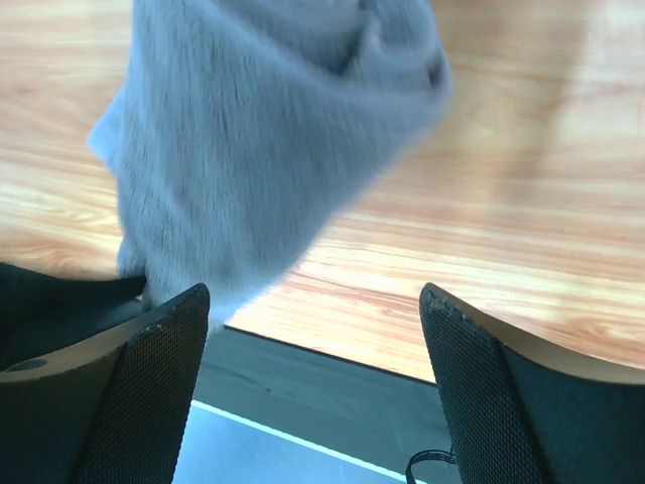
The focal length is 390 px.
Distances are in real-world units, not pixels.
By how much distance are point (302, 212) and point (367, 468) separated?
0.849 ft

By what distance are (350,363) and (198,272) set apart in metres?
0.129

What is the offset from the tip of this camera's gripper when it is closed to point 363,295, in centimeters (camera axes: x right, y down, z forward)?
(2.8, 1.3, 8.5)

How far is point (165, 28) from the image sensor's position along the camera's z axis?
17.0 centimetres

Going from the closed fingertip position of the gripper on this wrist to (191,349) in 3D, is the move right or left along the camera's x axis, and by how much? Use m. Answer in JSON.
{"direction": "left", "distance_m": 0.040}

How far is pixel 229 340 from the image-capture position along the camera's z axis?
310 mm

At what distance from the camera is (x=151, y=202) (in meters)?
0.206

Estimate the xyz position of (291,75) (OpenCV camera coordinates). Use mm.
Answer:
(-11, -68, 161)

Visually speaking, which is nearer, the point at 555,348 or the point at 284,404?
the point at 555,348

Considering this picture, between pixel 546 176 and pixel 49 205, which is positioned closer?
pixel 546 176

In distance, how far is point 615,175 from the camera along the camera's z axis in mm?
151

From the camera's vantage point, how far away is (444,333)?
0.398ft

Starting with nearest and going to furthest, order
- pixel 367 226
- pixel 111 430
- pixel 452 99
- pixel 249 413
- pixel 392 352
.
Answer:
1. pixel 111 430
2. pixel 452 99
3. pixel 367 226
4. pixel 392 352
5. pixel 249 413

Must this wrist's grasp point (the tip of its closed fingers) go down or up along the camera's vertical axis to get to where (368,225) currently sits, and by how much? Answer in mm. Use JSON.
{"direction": "up", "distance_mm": 28}

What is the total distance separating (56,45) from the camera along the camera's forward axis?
216mm

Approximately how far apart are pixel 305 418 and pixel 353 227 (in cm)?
19.8

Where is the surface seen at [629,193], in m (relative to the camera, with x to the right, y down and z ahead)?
(0.123, -0.019, 0.153)

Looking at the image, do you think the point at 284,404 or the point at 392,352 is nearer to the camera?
the point at 392,352

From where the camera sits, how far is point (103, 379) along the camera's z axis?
7.5 centimetres

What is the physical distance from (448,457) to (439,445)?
14 millimetres

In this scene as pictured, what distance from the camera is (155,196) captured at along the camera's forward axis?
20.4 centimetres

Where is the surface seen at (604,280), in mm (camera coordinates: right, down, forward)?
(130, 18, 175)

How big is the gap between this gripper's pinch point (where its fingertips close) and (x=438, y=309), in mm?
46

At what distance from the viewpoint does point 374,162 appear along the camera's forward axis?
0.170m

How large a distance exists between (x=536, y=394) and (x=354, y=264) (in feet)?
0.507

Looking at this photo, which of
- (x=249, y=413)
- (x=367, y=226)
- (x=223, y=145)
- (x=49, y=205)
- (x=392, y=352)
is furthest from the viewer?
(x=249, y=413)

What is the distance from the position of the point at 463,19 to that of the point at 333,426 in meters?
0.294
